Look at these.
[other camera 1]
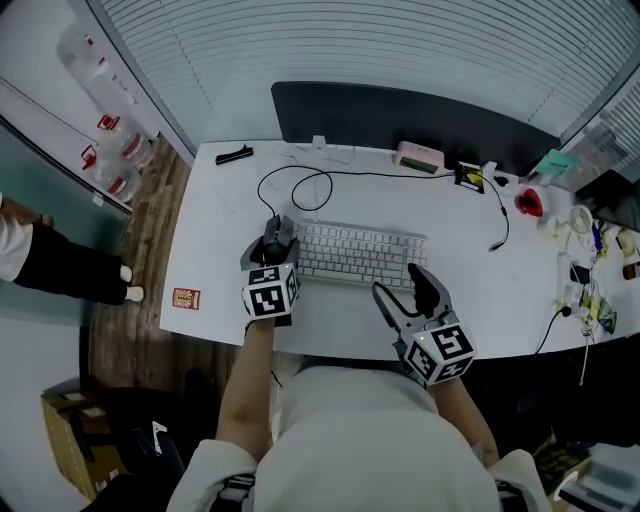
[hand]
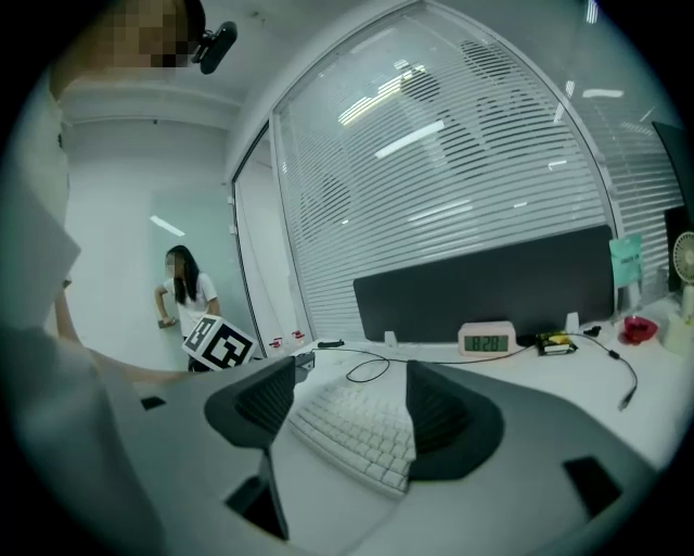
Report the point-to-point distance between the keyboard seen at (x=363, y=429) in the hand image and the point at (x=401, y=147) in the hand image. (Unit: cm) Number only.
77.7
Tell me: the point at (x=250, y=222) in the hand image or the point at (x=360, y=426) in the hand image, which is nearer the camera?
point at (x=360, y=426) in the hand image
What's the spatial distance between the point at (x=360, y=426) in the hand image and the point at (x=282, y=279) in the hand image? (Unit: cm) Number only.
195.1
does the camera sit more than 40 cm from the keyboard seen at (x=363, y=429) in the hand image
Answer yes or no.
no
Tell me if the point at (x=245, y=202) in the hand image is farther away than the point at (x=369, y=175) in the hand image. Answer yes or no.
yes
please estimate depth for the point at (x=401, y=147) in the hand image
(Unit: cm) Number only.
47.3
